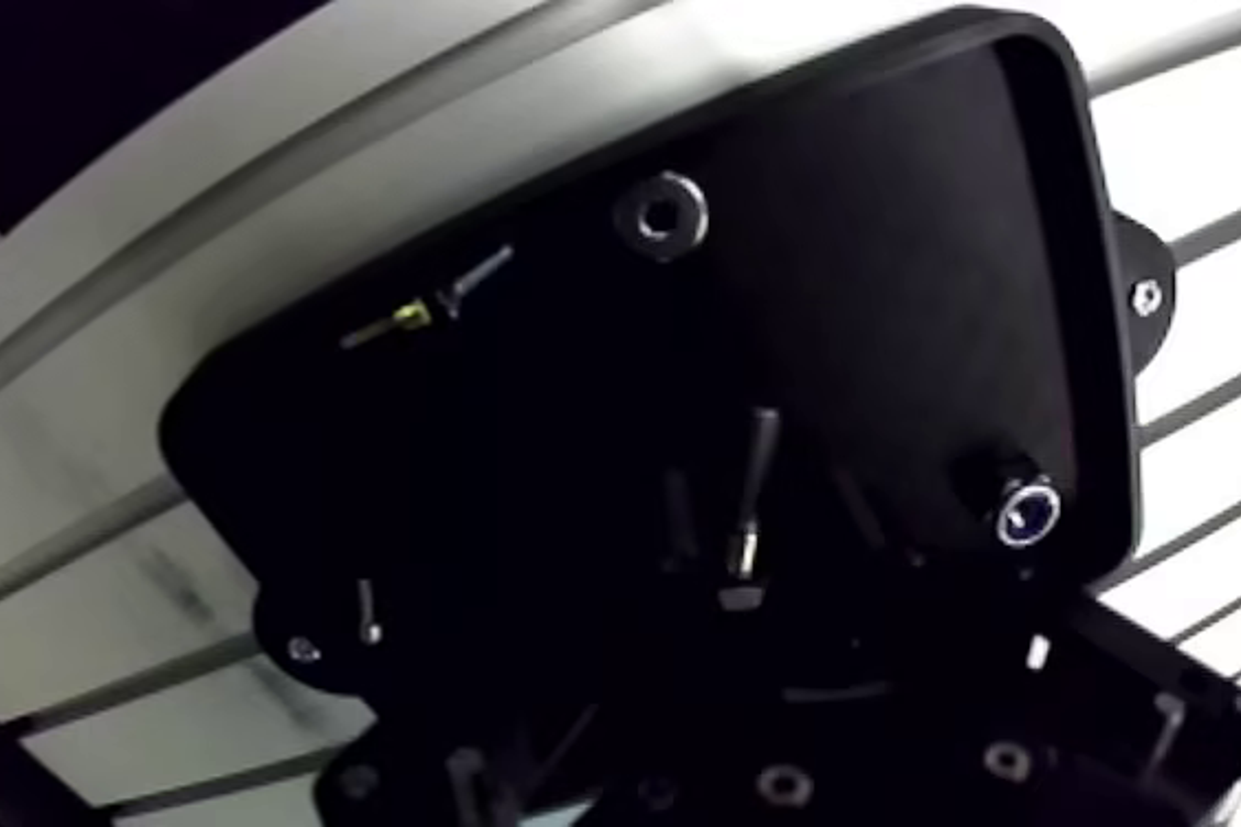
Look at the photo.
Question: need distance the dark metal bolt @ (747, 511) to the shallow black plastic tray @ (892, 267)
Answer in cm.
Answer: 6.0 centimetres

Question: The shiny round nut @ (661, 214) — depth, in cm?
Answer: 15.6 centimetres

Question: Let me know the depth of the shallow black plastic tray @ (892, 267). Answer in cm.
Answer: 16.3 centimetres

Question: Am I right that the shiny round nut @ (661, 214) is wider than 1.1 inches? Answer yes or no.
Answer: no

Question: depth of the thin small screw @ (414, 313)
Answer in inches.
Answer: 6.2 inches

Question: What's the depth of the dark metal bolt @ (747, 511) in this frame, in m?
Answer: 0.180 metres

